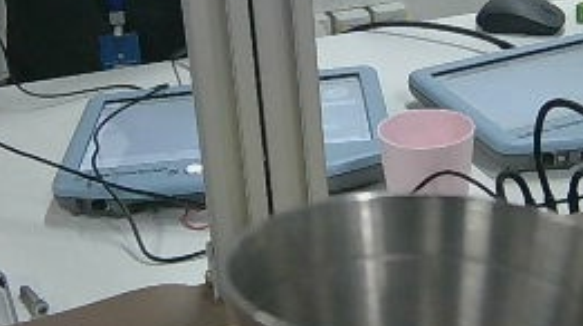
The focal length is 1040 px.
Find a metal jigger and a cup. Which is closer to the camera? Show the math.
Metal jigger: pixel (380, 295), depth ≈ 13.8 cm
Cup: pixel (425, 139), depth ≈ 82.2 cm
Compare the depths: 13.8 < 82.2
Closer: metal jigger
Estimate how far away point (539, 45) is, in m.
1.106
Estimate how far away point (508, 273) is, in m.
0.135
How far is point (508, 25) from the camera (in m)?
1.236
